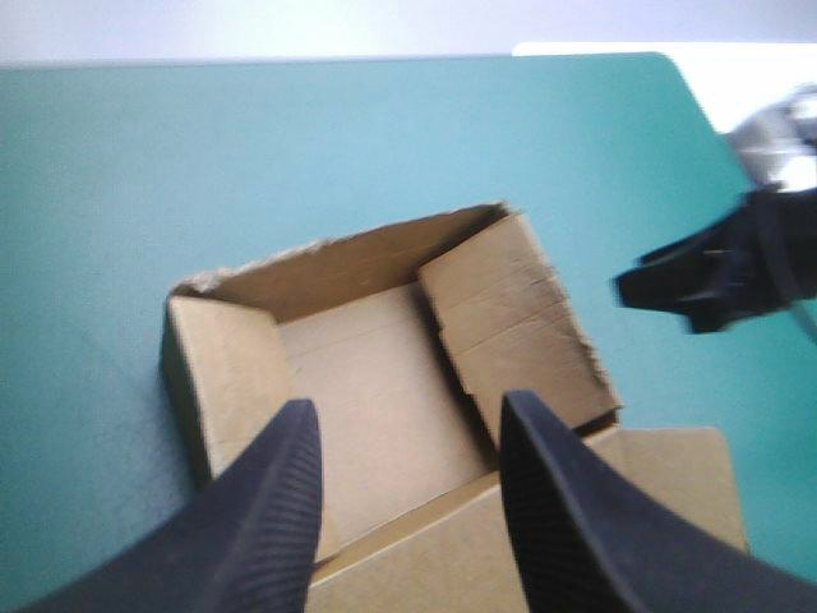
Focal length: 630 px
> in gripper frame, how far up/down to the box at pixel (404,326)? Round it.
17 centimetres down
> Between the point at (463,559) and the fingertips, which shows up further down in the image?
the point at (463,559)
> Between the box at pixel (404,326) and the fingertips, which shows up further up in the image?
the box at pixel (404,326)
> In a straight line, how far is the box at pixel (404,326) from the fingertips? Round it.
44 centimetres
